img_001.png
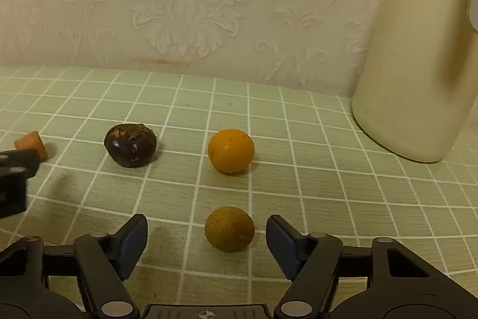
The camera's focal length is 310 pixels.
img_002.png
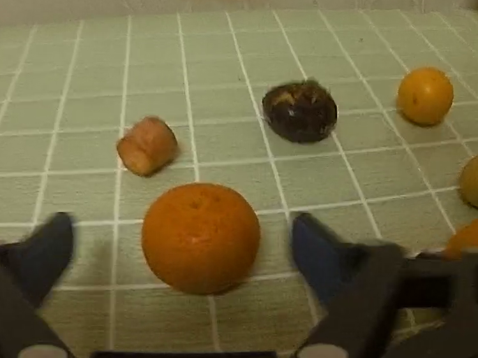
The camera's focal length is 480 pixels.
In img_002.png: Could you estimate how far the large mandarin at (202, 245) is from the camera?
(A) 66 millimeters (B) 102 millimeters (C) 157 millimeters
(C) 157 millimeters
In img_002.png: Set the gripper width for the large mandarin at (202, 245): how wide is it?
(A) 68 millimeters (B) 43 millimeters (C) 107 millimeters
(B) 43 millimeters
